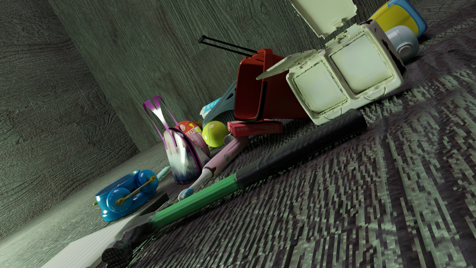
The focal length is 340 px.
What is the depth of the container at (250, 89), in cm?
58.7
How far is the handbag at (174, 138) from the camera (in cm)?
65.8
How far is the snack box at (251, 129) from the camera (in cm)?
66.1
